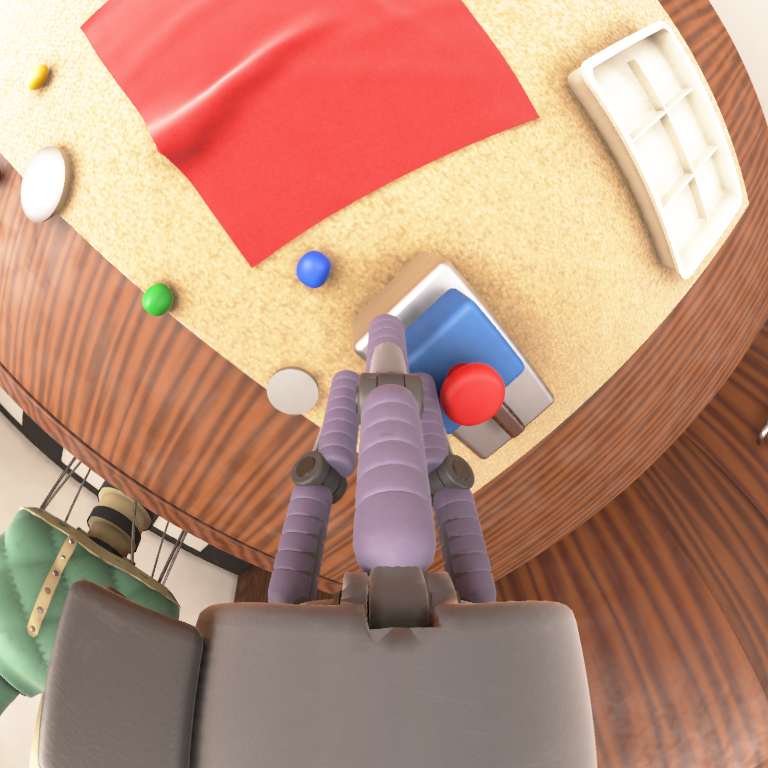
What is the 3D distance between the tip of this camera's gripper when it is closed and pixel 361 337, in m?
0.050

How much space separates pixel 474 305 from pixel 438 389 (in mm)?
42

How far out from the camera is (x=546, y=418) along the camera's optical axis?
28.1 centimetres

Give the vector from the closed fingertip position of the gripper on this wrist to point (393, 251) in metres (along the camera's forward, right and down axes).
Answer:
(0.065, 0.006, -0.083)

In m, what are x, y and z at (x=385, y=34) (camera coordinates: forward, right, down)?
(0.121, 0.001, -0.214)

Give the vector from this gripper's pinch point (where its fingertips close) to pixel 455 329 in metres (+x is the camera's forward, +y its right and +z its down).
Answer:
(0.007, 0.030, -0.023)

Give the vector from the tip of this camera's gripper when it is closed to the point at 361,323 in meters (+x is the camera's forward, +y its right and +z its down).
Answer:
(0.057, -0.013, -0.035)

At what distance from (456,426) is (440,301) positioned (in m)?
0.063

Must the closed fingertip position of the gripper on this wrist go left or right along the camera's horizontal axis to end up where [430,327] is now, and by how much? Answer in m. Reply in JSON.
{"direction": "right", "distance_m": 0.020}

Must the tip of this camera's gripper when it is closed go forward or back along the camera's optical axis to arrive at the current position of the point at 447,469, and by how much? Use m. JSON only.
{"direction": "back", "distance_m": 0.028}

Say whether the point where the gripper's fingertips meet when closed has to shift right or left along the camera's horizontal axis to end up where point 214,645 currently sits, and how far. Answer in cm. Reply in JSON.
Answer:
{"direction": "left", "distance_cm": 2.5}

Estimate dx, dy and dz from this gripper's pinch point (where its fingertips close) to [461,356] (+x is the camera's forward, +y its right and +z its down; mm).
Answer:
(13, 34, -12)

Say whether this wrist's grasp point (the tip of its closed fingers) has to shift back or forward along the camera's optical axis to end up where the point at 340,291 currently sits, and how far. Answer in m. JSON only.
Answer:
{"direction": "forward", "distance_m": 0.074}

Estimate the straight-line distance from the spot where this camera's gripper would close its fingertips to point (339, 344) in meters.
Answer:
0.101

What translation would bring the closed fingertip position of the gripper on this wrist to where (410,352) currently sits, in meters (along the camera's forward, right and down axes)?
(0.013, 0.011, -0.013)

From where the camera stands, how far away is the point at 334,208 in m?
0.178

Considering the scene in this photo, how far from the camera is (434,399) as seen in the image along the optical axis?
0.130m

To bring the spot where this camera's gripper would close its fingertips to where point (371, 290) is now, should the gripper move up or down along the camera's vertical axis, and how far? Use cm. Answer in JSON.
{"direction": "up", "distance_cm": 6.0}

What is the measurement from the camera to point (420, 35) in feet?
0.402

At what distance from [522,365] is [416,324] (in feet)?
0.184
